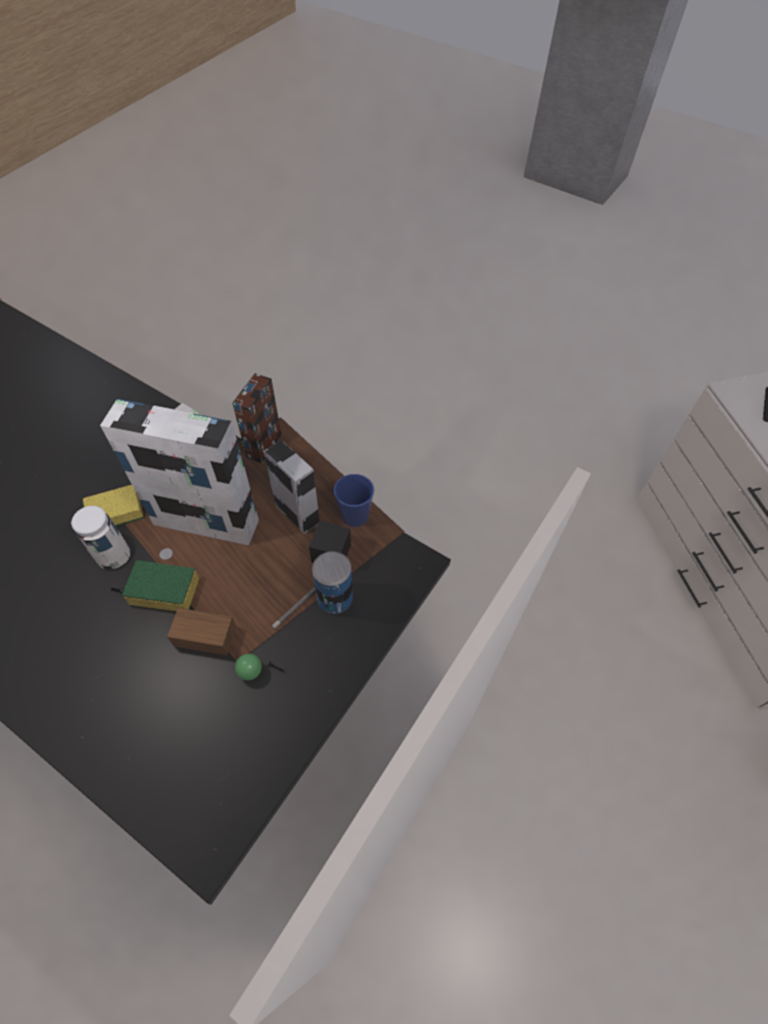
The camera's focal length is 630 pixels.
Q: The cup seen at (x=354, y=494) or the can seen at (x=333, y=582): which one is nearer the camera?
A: Closer: the can
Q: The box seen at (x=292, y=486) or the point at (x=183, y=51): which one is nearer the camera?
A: Closer: the box seen at (x=292, y=486)
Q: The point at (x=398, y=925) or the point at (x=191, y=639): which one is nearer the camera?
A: Closer: the point at (x=191, y=639)
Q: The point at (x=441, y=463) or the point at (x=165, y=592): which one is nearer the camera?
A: Closer: the point at (x=165, y=592)
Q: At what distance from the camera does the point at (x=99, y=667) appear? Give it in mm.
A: It's about 1093 millimeters away.
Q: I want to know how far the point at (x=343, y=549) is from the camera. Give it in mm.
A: Estimated at 1173 millimeters.
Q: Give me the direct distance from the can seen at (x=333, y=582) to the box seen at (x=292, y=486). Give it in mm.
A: Best guess: 197 millimeters.
